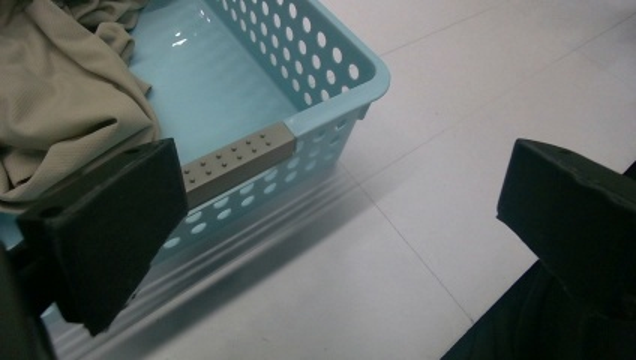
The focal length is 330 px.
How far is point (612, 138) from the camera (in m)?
0.28
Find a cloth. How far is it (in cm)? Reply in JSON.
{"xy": [60, 96], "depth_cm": 18.6}
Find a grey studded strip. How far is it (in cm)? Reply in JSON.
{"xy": [240, 158], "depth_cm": 12.4}
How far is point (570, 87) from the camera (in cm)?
30.7
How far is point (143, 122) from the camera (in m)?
0.18
